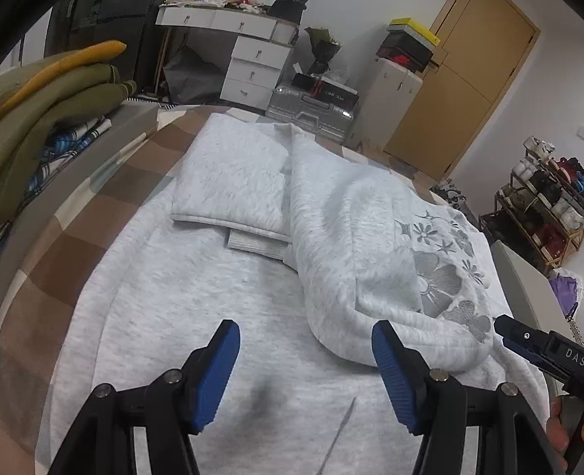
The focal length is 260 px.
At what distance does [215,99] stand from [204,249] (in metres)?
1.694

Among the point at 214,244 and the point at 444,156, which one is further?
the point at 444,156

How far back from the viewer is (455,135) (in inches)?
74.85

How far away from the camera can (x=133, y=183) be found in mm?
229

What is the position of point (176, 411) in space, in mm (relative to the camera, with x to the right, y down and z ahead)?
(-35, 50, 58)

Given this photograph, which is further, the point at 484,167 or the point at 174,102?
the point at 484,167

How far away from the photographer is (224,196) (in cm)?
23.0

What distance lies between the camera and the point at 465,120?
5.864ft

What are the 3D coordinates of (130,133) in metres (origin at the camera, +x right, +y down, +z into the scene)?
(-0.198, -0.131, 0.254)

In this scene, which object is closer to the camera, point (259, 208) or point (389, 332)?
point (389, 332)

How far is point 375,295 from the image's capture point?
0.190 meters

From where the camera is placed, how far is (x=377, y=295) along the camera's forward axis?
0.193m

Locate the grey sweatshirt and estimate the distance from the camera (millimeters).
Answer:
[230, 310], 166 millimeters

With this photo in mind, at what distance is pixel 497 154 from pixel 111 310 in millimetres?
2527

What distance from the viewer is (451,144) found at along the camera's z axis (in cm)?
196.4

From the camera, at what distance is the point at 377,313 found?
0.175 m

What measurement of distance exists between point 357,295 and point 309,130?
1382mm

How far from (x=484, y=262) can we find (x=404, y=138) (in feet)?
6.541

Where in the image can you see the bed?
[75,243]
